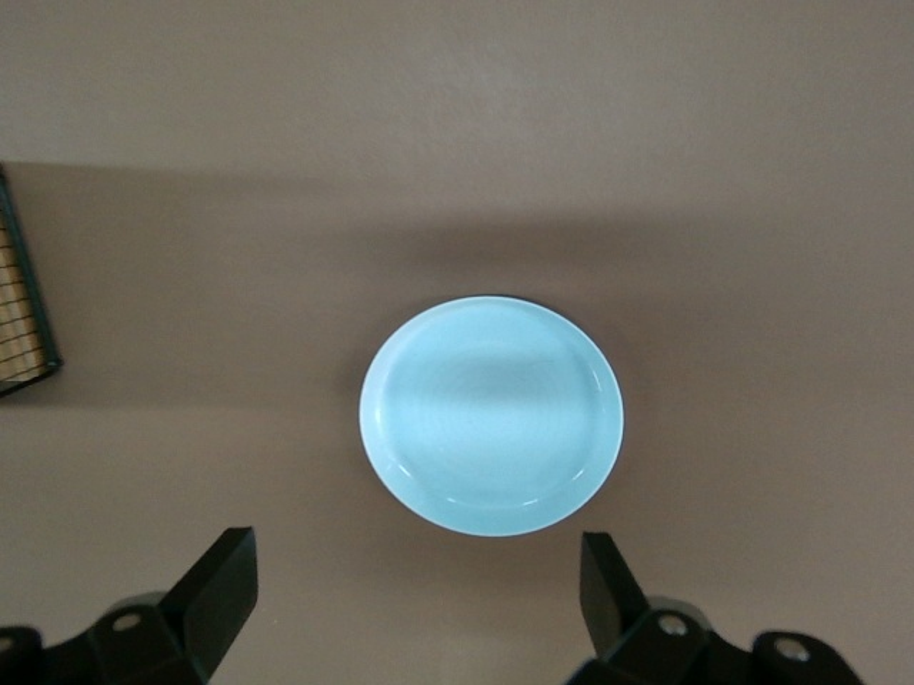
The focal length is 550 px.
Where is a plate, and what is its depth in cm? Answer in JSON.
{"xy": [490, 407], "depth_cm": 40.3}
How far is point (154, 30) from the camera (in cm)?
34.6
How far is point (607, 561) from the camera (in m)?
0.129
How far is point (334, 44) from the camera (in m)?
0.339
